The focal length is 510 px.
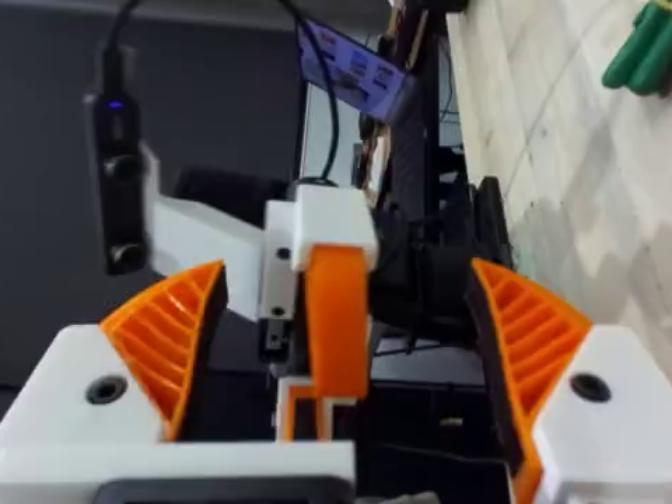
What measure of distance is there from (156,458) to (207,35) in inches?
127.20

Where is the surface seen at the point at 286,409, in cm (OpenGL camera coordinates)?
(-3.0, -9.5, -31.1)

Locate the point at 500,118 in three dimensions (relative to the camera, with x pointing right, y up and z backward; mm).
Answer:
(157, 128, -488)

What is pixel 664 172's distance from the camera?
256mm

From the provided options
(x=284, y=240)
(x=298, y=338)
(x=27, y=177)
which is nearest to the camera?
(x=284, y=240)

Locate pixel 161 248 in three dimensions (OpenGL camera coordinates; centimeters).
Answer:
(-11.7, 0.2, -34.2)

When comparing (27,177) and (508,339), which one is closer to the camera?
(508,339)

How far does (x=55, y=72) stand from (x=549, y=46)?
9.905 feet

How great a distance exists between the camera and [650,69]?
0.244 m

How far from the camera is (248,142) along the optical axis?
265.0cm

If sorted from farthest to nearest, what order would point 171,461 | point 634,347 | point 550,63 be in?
point 550,63 → point 634,347 → point 171,461

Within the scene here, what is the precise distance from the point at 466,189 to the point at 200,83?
8.518 feet

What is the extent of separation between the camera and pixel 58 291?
7.311ft

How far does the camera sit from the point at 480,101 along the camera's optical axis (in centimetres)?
54.7

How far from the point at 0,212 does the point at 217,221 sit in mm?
2533

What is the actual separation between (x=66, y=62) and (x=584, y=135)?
311.5 centimetres

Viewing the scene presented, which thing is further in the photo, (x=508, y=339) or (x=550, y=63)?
(x=550, y=63)

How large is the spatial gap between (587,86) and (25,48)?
3278mm

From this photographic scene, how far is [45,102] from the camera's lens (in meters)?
2.661

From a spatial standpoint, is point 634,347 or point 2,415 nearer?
point 634,347

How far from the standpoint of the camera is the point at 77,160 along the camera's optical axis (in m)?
2.524

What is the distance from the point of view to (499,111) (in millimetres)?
493

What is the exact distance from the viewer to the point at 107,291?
2.242 m
